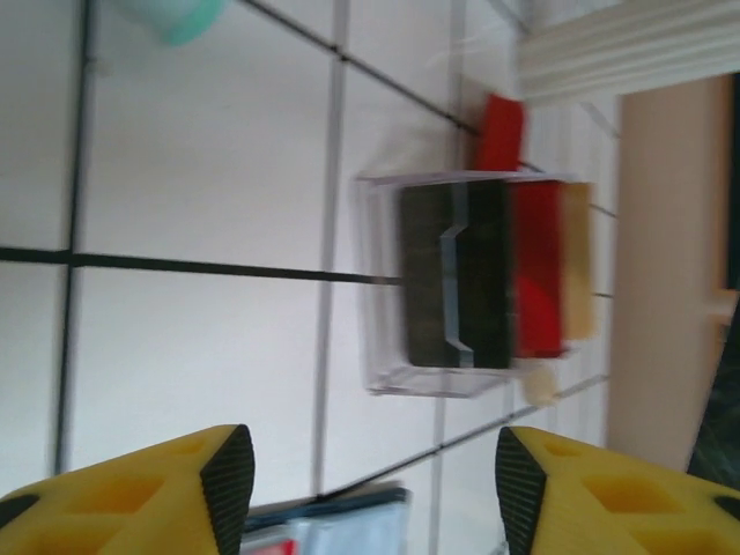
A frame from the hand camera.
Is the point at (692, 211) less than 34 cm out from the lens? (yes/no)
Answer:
no
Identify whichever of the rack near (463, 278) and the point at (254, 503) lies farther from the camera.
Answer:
rack near (463, 278)
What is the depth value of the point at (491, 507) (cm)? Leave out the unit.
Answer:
33.4
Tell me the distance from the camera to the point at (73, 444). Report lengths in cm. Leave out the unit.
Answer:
12.9
